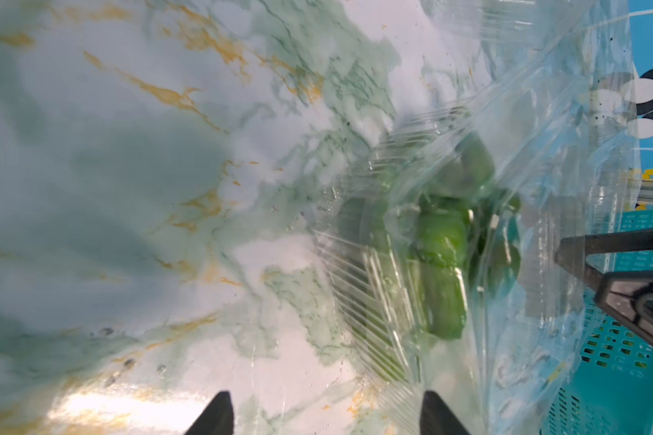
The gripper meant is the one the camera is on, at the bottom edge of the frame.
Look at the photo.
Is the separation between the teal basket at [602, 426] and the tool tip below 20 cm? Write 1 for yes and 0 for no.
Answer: 0
